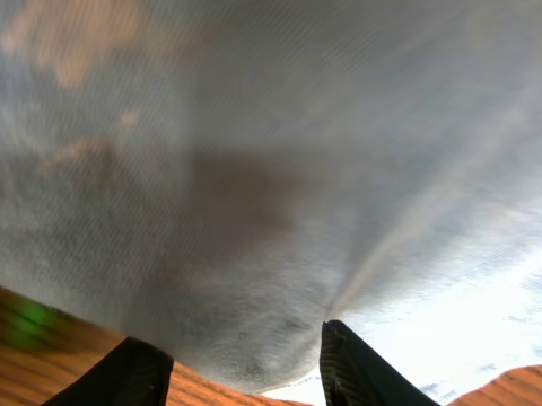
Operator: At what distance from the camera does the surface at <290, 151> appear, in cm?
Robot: 8
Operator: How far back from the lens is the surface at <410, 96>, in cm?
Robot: 7
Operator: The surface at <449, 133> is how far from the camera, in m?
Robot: 0.07
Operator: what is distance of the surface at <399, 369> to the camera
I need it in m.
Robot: 0.12
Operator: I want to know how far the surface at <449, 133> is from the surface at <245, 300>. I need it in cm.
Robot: 6
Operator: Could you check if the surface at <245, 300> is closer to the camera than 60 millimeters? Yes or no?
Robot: No.
